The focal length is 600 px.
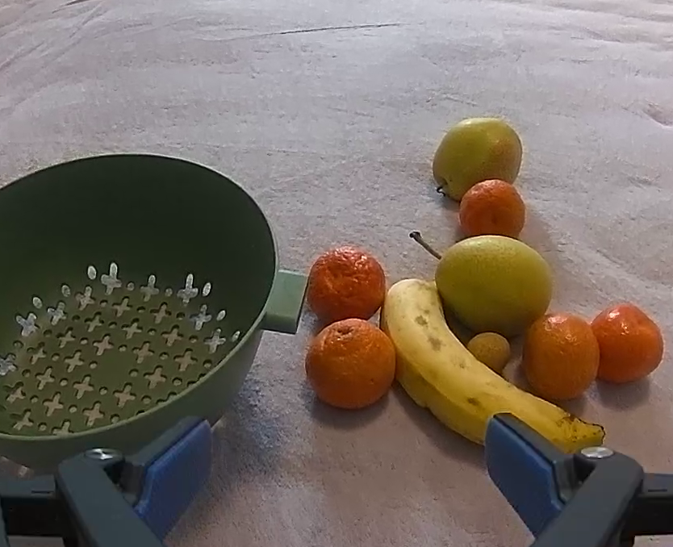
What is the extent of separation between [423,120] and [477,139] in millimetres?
113

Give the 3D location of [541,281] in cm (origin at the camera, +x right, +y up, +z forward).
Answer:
(11.7, -0.5, 33.1)

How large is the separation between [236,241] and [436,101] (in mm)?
308

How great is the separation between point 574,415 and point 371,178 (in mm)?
236

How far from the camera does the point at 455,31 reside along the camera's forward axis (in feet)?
2.219

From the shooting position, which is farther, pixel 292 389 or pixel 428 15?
pixel 428 15

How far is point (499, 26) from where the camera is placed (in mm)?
704

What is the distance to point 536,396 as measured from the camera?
1.025ft

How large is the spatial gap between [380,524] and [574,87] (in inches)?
19.78

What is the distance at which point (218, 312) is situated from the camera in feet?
1.141

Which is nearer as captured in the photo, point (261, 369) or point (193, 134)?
point (261, 369)

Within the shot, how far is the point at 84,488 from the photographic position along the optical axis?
86mm

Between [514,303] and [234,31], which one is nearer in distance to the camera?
[514,303]

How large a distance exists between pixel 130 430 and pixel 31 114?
0.451 metres

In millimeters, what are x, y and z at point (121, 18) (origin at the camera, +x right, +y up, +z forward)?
(-286, 338, 716)

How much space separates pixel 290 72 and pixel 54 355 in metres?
0.382

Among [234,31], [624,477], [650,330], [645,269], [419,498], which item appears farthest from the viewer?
[234,31]

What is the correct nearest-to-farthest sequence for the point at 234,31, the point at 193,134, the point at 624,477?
1. the point at 624,477
2. the point at 193,134
3. the point at 234,31

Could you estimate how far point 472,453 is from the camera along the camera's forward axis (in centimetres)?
29.4

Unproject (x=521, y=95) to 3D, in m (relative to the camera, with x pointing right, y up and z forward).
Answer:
(0.183, 0.178, 0.563)

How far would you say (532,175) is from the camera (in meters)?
0.465

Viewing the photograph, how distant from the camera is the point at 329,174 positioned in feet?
1.505

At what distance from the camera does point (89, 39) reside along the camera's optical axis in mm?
671
